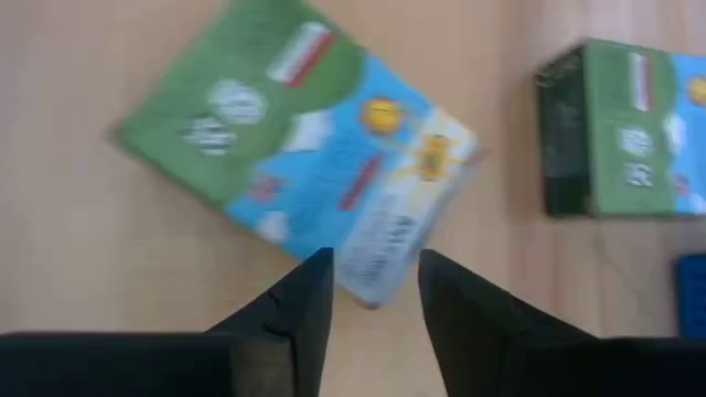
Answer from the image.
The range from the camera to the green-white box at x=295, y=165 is 0.115 m.
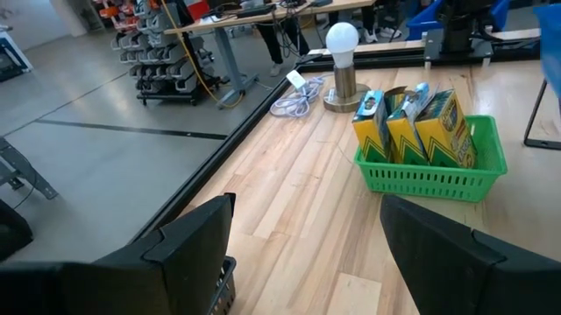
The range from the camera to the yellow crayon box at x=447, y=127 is 0.311 m.
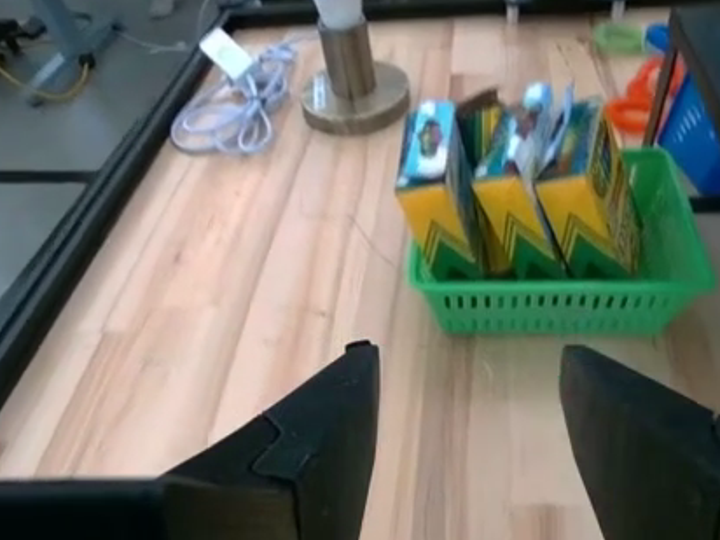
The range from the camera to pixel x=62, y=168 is 2.085 m.
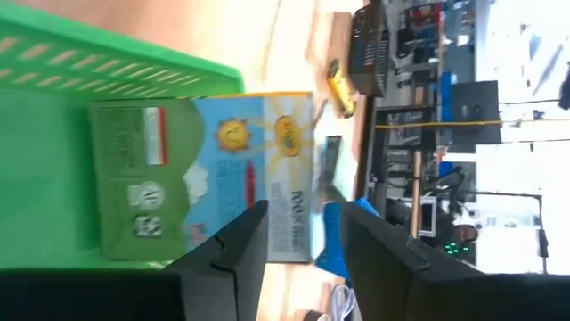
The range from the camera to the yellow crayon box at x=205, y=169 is 0.130 m.
